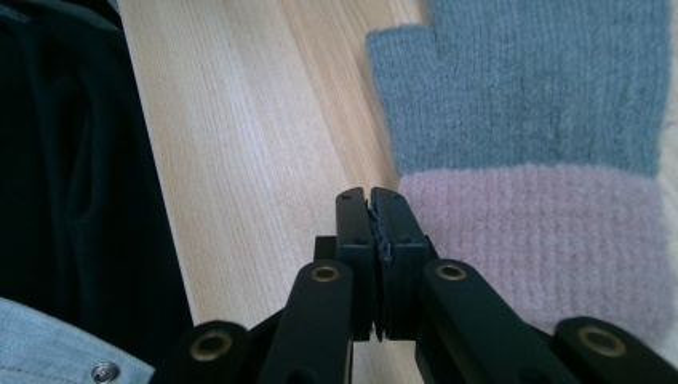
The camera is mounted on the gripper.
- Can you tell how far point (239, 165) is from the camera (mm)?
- 154 mm
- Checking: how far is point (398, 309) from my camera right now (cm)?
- 7.5 cm
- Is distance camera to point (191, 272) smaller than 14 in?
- Yes
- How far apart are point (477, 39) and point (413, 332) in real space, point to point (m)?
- 0.115 m
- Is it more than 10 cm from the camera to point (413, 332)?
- No
